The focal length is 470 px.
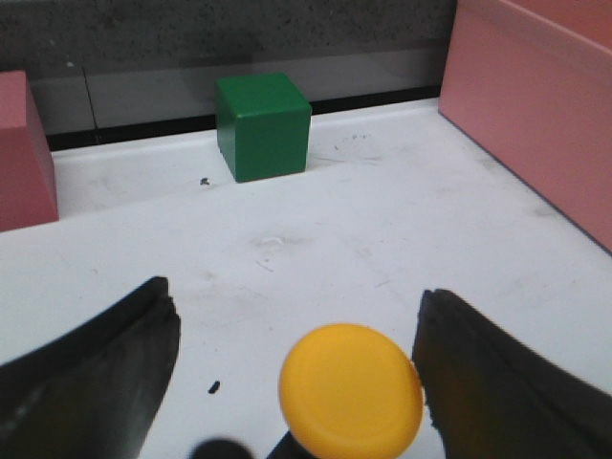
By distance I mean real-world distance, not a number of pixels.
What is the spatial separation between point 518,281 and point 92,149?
0.900ft

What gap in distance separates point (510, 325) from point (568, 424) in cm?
18.4

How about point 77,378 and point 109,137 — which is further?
point 109,137

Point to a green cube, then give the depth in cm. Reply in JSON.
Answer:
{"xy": [263, 125], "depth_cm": 28.0}

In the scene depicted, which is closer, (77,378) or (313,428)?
(77,378)

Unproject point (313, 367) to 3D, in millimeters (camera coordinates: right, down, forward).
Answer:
(2, 42, 124)

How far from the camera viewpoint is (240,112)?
27.4cm

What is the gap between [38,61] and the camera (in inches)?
10.67

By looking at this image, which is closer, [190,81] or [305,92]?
[190,81]

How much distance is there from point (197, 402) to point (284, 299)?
0.063 m

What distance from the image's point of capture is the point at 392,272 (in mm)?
256

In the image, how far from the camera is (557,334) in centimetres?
23.5

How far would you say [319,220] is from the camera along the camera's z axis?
0.925 ft

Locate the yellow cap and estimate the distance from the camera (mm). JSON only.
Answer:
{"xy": [351, 403], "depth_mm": 118}

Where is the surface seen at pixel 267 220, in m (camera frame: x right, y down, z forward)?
(-0.023, 0.007, 0.277)

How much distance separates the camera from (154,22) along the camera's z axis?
0.282m

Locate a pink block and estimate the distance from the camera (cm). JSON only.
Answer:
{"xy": [24, 154], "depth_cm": 22.8}

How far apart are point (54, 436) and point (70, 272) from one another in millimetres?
183

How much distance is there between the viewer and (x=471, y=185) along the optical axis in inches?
12.78

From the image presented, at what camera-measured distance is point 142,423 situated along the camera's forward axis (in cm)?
9.7
